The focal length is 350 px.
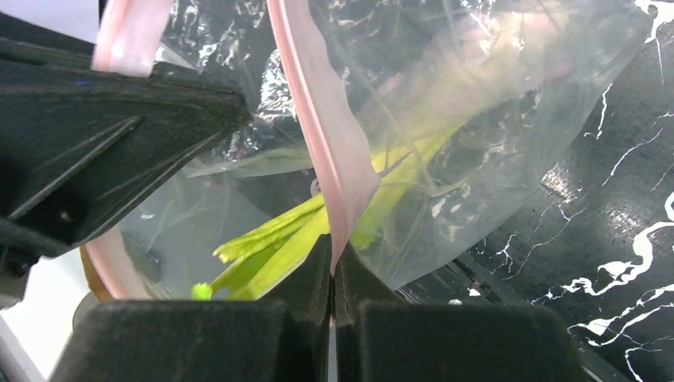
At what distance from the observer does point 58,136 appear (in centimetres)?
10.3

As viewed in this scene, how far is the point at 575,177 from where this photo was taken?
0.286m

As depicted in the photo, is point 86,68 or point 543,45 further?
point 543,45

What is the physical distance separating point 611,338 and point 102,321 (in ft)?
1.339

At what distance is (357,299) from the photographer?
0.256 ft

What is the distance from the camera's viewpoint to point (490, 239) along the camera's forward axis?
1.124 feet

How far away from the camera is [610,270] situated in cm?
29.4

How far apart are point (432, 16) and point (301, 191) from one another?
0.257 metres

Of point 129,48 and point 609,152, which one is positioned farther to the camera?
point 609,152

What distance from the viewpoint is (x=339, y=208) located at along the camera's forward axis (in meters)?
0.122

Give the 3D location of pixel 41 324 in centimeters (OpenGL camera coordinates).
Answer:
(-125.9, -55.1, -145.1)

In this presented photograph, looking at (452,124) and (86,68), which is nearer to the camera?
(86,68)

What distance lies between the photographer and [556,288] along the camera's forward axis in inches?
12.73

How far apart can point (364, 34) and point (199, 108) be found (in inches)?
10.91

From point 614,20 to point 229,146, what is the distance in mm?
438

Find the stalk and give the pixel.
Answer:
(270, 246)

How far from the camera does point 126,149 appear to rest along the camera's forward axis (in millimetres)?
116

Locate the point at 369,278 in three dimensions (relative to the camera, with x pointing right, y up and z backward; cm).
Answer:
(0.9, -2.3, -9.4)
